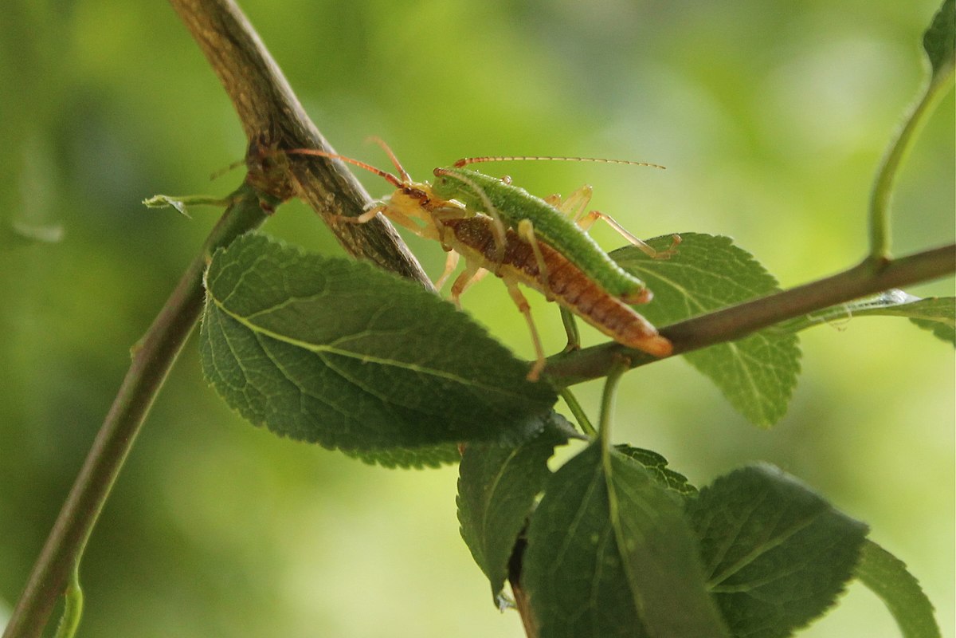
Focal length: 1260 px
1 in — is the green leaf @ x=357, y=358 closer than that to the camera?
no

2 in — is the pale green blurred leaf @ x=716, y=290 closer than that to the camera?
no

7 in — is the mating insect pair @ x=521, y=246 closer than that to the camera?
yes

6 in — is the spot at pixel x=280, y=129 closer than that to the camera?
yes

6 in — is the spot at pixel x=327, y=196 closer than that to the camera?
yes

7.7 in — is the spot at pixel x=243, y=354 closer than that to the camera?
yes

